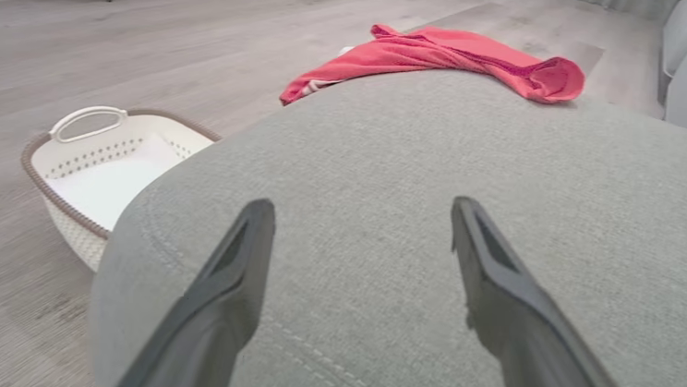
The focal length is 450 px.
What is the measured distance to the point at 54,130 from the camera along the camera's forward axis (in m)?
0.658

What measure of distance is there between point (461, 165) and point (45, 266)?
2.084 ft

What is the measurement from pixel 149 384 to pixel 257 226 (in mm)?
39

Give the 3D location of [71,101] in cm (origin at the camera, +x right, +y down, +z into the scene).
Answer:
(-62.4, -21.3, 103.5)

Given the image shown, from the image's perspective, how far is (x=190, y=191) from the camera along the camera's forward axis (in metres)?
0.301

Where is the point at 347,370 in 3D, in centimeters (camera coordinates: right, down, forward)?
(0.2, 8.5, 22.0)

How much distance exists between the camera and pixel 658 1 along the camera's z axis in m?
3.012

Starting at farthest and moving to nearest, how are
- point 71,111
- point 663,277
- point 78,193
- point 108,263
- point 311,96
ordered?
point 71,111 > point 78,193 > point 311,96 > point 108,263 > point 663,277

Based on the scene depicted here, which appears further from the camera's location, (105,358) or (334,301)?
(105,358)

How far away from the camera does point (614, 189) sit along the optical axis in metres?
0.318

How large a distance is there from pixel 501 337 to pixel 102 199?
2.372ft

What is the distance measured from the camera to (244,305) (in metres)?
0.084

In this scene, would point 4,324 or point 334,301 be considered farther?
point 4,324

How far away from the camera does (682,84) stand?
1.177m

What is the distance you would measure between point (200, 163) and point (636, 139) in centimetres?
37.9

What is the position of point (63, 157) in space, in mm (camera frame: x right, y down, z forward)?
(-425, -55, 689)

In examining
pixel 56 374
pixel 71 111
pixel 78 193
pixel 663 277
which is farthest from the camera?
pixel 71 111

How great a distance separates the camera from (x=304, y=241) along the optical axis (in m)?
0.265

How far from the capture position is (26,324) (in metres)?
0.592

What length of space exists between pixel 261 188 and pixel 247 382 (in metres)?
0.119

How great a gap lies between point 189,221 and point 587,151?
0.311 m

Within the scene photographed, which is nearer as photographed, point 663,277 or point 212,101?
point 663,277

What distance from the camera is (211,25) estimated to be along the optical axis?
1.573 metres
